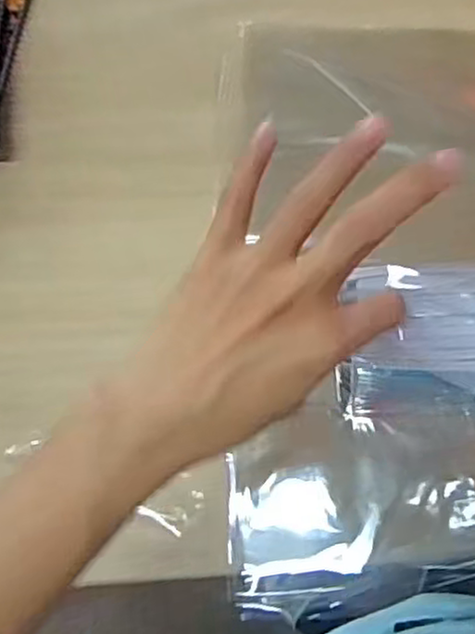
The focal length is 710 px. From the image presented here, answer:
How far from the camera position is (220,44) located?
70.4 cm

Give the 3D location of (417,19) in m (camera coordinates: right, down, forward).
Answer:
(0.179, -0.288, 0.705)

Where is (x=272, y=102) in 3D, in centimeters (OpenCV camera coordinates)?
(3.7, -19.7, 68.7)

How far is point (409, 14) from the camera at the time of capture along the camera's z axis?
27.89 inches

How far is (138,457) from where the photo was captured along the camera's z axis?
285 millimetres

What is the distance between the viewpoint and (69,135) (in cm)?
70.3

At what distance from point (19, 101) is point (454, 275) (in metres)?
0.475

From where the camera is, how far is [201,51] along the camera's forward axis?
0.706 meters

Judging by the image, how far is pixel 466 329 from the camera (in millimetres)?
400

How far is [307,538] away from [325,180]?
1.273 ft

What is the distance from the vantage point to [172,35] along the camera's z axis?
28.16 inches

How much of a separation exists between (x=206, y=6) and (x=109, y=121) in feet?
0.476

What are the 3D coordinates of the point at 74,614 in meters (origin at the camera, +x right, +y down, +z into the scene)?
(-0.345, 0.644, 1.551)

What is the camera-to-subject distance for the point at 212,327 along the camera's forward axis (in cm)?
29.2

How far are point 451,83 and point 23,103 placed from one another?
0.394 m

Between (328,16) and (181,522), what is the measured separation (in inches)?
19.53

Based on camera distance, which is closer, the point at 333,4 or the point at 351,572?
the point at 351,572

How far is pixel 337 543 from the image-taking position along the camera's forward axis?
588mm

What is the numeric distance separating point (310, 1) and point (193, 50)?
0.412 ft
